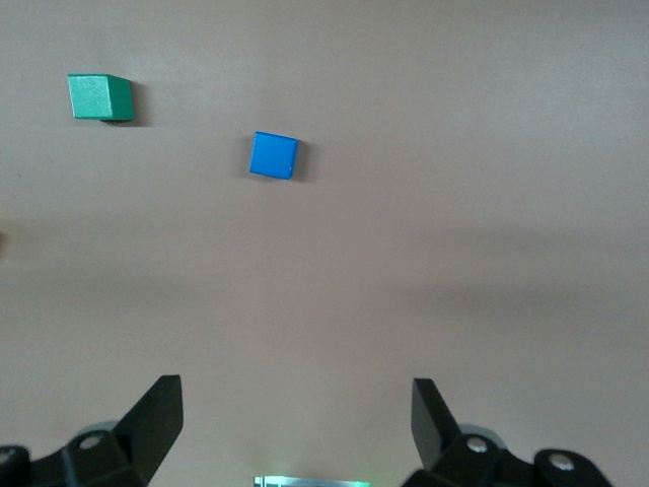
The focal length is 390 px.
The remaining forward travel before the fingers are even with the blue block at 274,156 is 0.32 m.
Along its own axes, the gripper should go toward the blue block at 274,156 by 0.05 m left and 0.13 m up.
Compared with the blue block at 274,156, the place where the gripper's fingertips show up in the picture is lower.
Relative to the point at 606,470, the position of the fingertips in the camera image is higher.
